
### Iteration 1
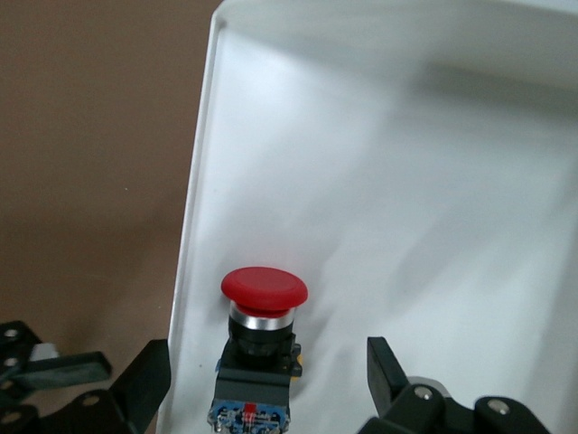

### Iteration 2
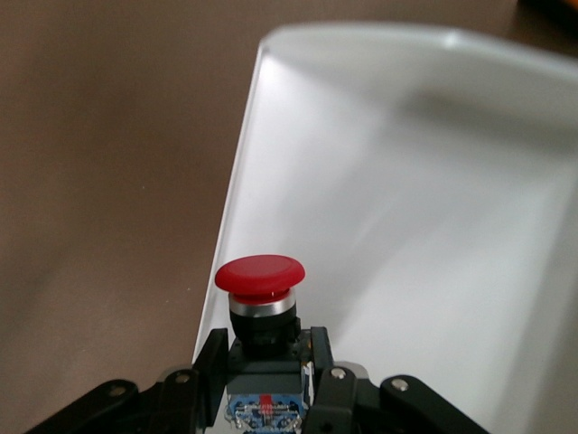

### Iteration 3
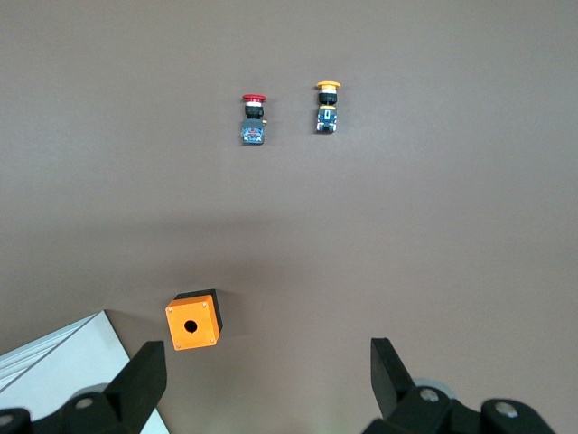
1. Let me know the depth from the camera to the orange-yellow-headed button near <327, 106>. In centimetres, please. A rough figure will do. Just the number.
55
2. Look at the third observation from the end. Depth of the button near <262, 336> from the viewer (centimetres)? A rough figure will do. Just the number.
19
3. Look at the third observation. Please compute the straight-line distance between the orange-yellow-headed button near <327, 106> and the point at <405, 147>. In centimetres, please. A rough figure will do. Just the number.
15
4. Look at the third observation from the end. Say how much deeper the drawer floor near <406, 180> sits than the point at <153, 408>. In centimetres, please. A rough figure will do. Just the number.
10
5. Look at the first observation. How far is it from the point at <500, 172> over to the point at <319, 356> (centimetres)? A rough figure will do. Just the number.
18
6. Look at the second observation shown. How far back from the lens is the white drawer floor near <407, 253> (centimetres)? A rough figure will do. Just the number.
25
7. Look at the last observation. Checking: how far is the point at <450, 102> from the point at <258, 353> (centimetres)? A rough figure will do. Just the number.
56
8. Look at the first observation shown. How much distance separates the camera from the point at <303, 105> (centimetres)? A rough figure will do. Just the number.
23
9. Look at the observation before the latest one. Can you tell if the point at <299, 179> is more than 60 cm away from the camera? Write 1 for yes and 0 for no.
0
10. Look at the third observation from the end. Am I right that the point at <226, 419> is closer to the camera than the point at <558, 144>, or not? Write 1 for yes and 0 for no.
1
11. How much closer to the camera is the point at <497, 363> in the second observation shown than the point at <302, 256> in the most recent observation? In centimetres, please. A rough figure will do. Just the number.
35
